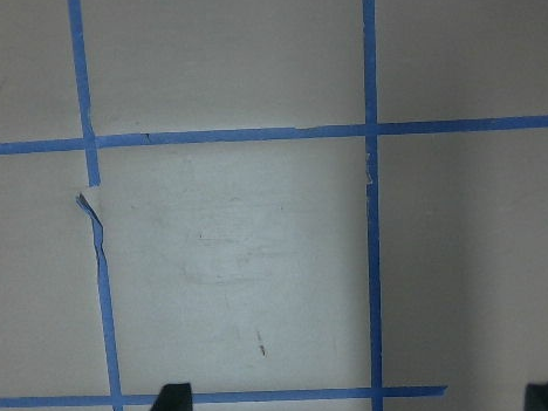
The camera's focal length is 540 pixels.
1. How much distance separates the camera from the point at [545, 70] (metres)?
0.43
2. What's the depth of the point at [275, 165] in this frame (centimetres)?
47
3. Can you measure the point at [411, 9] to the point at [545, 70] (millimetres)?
122
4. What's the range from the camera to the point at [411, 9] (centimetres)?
43
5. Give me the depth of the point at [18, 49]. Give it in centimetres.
47
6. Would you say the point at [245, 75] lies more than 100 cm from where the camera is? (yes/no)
no
